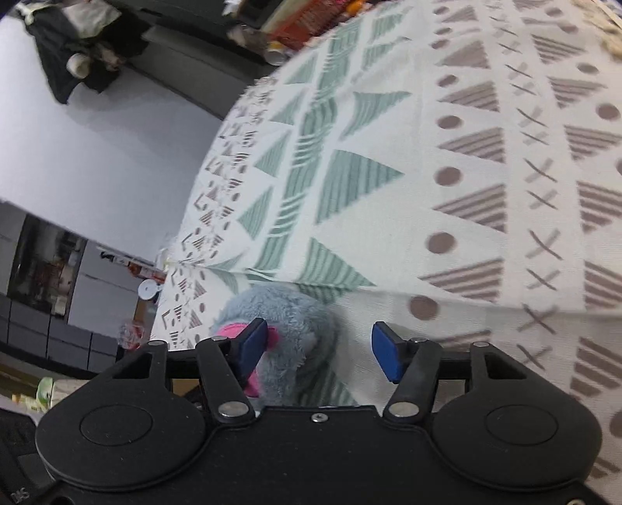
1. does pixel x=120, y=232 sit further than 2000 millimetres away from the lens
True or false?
false
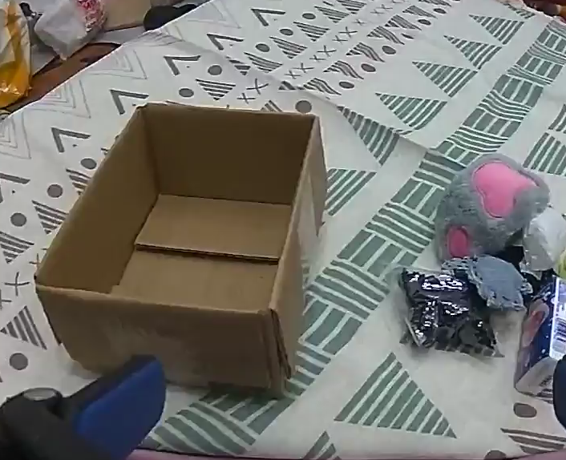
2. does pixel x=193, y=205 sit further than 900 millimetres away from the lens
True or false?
false
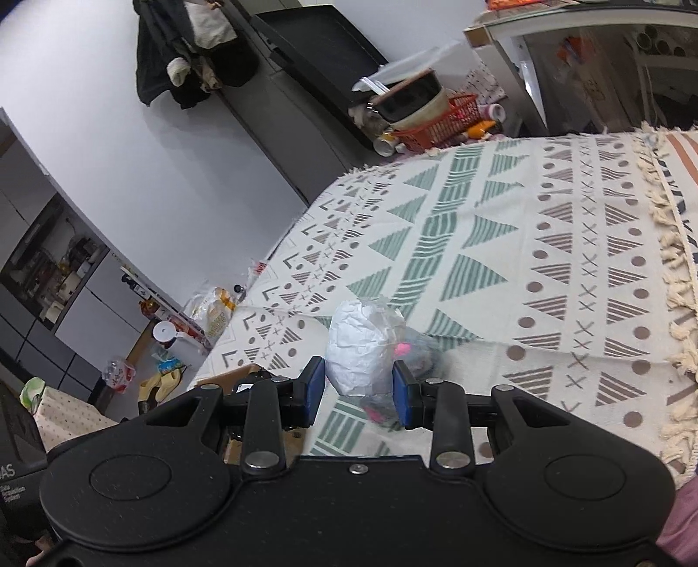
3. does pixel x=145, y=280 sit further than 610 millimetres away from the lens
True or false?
true
